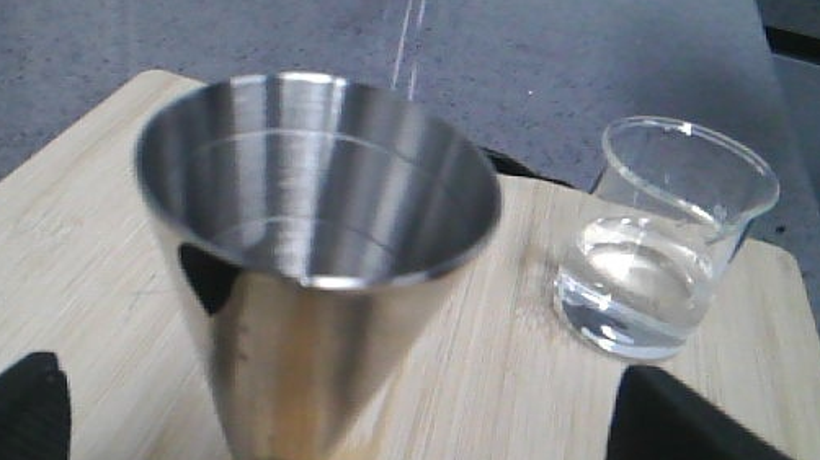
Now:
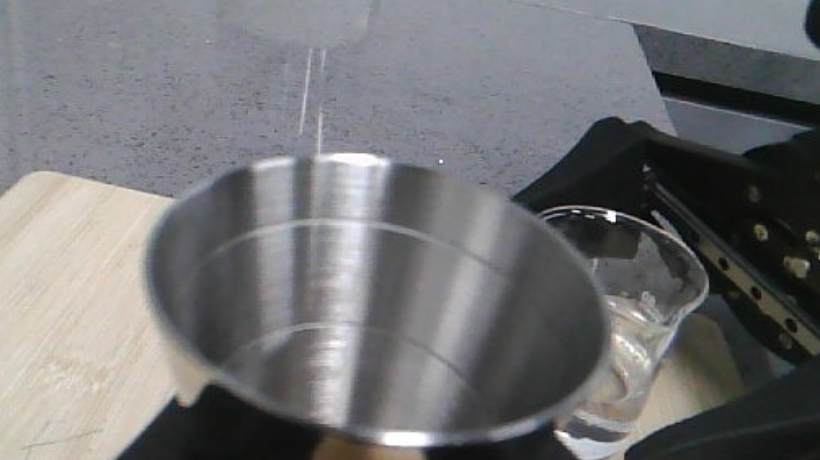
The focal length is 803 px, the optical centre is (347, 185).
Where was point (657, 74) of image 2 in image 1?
[770, 29]
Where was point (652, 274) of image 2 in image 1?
[724, 188]
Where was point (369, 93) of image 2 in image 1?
[466, 26]
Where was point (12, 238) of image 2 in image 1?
[127, 125]
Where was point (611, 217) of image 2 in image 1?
[687, 129]
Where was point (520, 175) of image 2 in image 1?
[609, 110]
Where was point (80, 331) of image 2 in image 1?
hidden
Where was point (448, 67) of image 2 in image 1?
[548, 6]
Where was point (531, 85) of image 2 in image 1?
[632, 28]
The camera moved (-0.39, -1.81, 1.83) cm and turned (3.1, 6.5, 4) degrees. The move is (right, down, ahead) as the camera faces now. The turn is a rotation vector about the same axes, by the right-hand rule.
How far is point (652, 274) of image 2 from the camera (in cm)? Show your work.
Match in image 1: (724, 188)
Lens distortion: small
With the camera's turn undone = (724, 188) rotated by (-3.1, -6.5, -4) degrees = (619, 208)
Disparity in y = 208 - 274 = -66 px
Pixels from centre = 208 - 185 = 23 px
Depth = (focal length * move down - pixels from centre * move ahead) / disparity = (803 * (-1.81) - 23 * 1.83) / (-66) = (-1453.43 - 42.09) / (-66) = -1495.52 / (-66) = 22.7 cm
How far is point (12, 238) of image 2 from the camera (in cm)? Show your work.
Match in image 1: (127, 125)
Lens distortion: small
With the camera's turn undone = (127, 125) rotated by (-3.1, -6.5, -4) degrees = (24, 186)
Disparity in y = 186 - 238 = -52 px
Pixels from centre = 186 - 185 = 1 px
Depth = (focal length * move down - pixels from centre * move ahead) / disparity = (803 * (-1.81) - 1 * 1.83) / (-52) = (-1453.43 - 1.83) / (-52) = -1455.26 / (-52) = 28.0 cm
